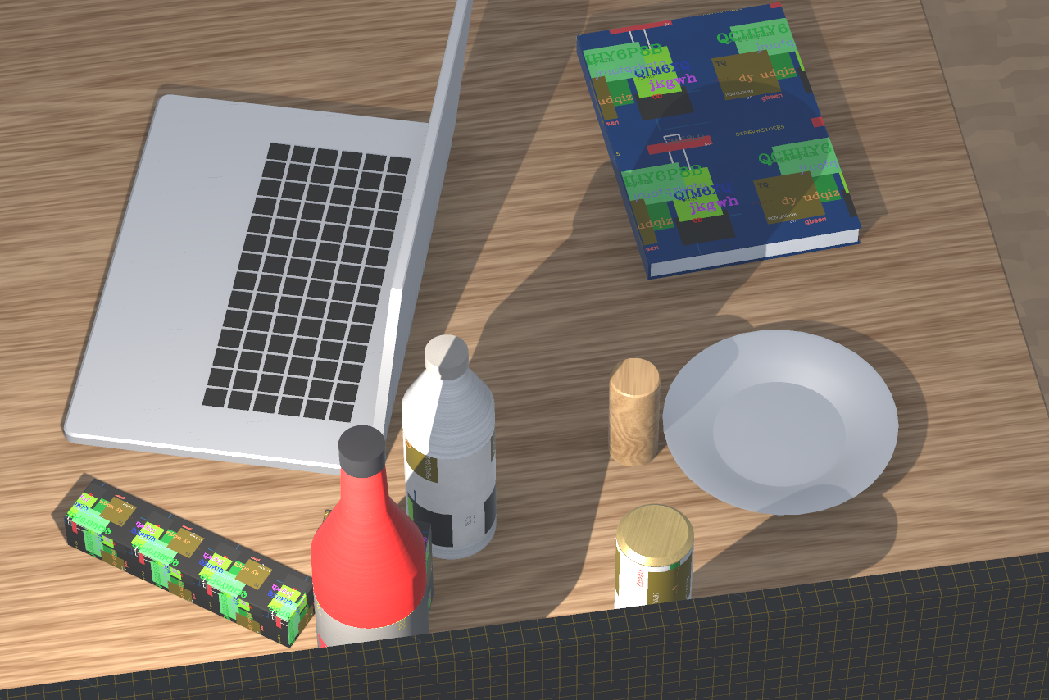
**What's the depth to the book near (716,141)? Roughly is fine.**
Estimated at 3.0 m.

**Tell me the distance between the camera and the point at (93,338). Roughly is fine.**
2.9 m, roughly.

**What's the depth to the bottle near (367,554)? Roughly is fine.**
Its depth is about 2.6 m.

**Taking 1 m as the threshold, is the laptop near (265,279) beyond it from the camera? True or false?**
true

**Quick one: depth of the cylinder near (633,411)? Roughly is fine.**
Depth: 2.8 m.

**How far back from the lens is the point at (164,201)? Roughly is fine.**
It's roughly 3.0 m from the lens.

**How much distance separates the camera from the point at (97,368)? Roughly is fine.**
Close to 2.9 m.

